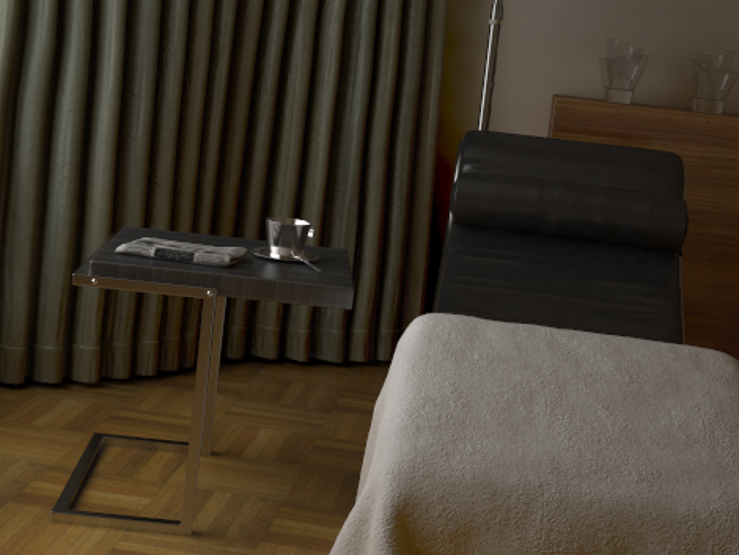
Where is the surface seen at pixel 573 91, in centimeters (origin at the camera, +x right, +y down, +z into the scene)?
(66, -60, 451)

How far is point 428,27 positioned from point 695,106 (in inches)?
33.3

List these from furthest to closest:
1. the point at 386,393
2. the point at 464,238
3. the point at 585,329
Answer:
1. the point at 464,238
2. the point at 585,329
3. the point at 386,393

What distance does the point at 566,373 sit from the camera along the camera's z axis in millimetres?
2381

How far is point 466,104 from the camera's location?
455cm

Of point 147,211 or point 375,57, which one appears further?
point 375,57

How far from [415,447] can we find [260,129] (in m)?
2.01

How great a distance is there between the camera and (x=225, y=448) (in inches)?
132

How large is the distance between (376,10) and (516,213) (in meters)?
1.04

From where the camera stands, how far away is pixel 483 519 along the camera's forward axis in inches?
83.5

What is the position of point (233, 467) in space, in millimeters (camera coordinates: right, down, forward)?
(-312, 433, 3210)

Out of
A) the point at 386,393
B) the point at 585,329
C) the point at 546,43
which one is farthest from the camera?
the point at 546,43

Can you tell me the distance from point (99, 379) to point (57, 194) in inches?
21.9

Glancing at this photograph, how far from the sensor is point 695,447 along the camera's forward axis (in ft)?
7.32

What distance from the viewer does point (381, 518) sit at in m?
2.12

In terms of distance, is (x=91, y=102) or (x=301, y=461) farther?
(x=91, y=102)

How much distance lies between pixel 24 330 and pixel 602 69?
187 centimetres

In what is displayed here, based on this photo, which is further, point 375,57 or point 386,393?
point 375,57

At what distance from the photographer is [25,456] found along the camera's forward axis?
3.11m

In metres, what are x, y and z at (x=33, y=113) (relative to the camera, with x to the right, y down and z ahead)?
(-0.86, -0.42, 3.51)

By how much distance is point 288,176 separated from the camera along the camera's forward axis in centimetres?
411

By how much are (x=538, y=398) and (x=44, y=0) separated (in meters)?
1.81

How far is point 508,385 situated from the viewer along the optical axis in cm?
234
